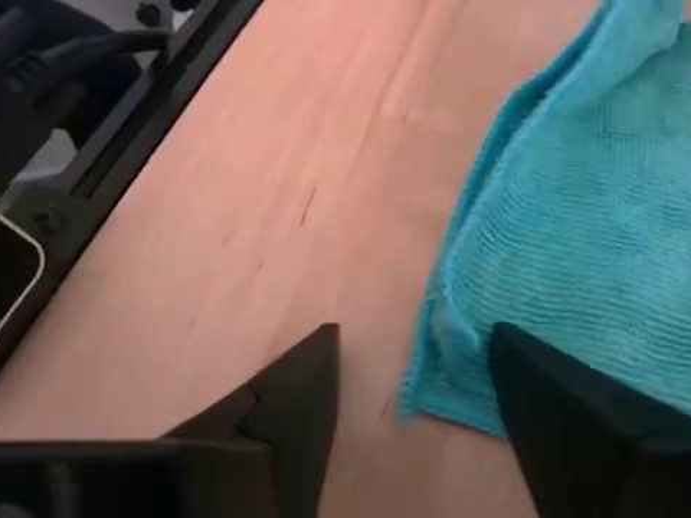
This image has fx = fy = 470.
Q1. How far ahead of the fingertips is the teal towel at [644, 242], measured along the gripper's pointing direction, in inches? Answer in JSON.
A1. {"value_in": 0.3}

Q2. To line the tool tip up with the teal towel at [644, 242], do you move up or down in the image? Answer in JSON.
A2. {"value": "up"}

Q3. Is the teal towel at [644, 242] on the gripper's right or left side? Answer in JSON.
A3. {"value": "right"}

